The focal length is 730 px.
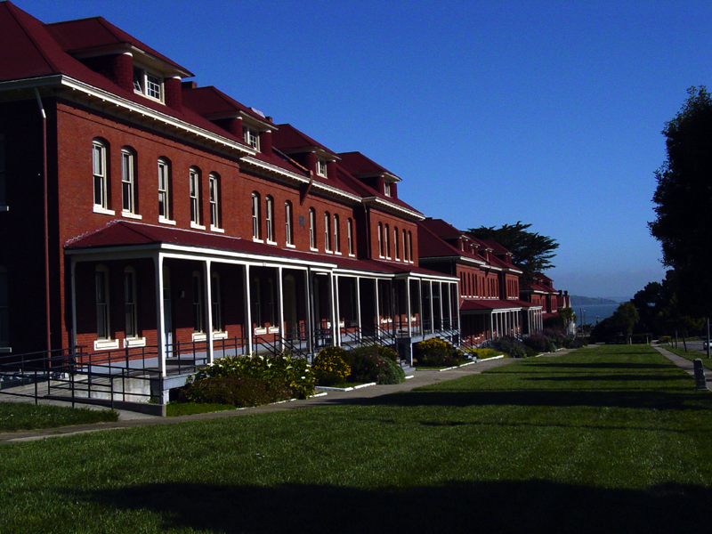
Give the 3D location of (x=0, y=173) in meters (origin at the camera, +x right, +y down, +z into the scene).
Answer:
(-9.23, -2.41, 18.84)

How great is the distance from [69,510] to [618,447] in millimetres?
7724

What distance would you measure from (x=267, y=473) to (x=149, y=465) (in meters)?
1.53

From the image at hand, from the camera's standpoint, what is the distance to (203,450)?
9.99 metres

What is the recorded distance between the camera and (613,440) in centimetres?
1162

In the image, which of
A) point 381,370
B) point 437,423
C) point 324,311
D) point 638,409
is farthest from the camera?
point 324,311

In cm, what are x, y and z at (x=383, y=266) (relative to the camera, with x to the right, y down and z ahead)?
(147, -2, 3938)

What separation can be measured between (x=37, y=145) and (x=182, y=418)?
8.25m

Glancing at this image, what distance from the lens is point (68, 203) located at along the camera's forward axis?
18.7 metres

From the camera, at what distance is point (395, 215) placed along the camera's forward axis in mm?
45875

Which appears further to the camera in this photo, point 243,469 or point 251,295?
point 251,295

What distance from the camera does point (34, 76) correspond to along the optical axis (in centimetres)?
1797

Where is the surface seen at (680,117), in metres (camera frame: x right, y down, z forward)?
(10.66, -4.93, 23.86)

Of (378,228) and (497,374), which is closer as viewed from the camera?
(497,374)

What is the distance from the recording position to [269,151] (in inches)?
1276

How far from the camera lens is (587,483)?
26.8 feet

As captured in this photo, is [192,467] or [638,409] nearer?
[192,467]

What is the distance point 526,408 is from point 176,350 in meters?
11.2

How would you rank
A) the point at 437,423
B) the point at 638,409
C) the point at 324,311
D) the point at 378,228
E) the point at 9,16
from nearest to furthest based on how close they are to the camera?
the point at 437,423, the point at 638,409, the point at 9,16, the point at 324,311, the point at 378,228

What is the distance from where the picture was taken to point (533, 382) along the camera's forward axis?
26.1 m

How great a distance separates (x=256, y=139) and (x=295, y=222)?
160 inches

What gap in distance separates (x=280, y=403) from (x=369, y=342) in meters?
15.6

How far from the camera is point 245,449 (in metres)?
10.1
